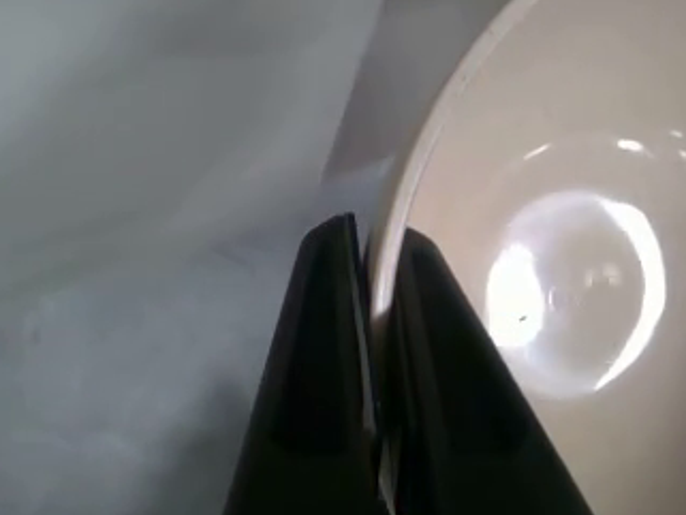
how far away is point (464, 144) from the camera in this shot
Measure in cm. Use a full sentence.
Measured from the camera, point (464, 144) is 14.0 cm away.
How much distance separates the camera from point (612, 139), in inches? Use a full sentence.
The distance between the lens and point (612, 139) is 6.3 in.
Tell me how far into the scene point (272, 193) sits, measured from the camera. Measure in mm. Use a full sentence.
In this image, the depth of point (272, 193) is roughly 524 mm.
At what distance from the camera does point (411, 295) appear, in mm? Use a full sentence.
The camera sees point (411, 295) at a depth of 94 mm.
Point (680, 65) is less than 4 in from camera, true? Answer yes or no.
No.
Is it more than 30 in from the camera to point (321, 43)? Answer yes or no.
No.
